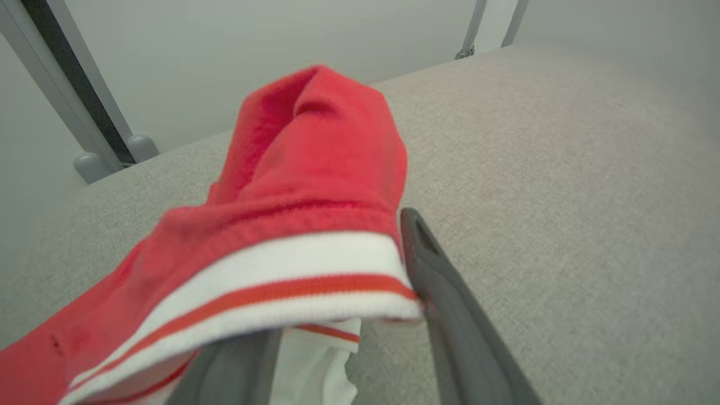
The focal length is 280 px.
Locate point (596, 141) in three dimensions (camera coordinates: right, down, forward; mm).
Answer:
(263, -65, 292)

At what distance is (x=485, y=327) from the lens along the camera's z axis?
0.061 metres

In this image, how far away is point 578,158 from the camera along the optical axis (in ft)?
0.876

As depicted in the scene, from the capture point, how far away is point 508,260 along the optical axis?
0.184 m

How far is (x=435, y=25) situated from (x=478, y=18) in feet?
0.807

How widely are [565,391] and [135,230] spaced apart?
285mm

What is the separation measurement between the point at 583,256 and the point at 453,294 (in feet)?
0.598

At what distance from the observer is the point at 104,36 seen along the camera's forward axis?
1.176ft

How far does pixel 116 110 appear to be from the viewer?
420mm

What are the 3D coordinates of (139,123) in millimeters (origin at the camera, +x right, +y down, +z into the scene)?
(-370, -130, 453)

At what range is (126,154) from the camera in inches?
18.36

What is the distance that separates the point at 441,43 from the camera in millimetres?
896

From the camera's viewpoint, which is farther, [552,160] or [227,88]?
[227,88]

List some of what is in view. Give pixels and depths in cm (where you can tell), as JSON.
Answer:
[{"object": "seat", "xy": [563, 169], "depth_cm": 25.5}, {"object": "garment", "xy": [303, 186]}]

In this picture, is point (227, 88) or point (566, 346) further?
point (227, 88)

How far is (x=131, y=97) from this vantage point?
423 millimetres

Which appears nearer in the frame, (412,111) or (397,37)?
(412,111)

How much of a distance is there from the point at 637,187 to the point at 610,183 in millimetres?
27
